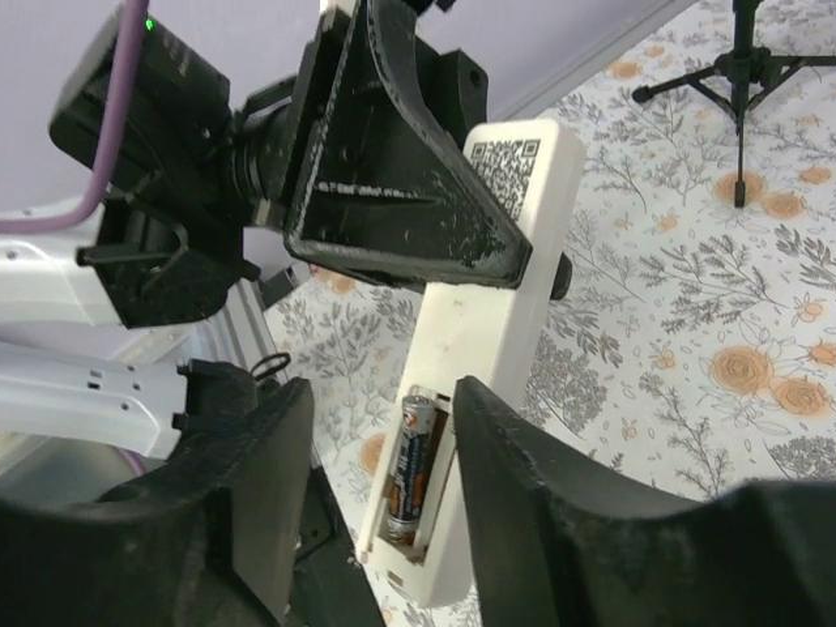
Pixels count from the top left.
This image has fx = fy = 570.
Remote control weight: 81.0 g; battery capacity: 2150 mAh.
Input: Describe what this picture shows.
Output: A black robot gripper holds a white handheld device with its back compartment open, above a surface with a floral print.
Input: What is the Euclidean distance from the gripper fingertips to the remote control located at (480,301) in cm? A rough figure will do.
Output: approx. 4 centimetres
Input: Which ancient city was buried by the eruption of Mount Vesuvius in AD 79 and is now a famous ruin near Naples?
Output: The city was Pompeii.
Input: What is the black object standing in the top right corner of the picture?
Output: A small tripod
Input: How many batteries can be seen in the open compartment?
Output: There is one battery.
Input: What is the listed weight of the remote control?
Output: 81.0 g
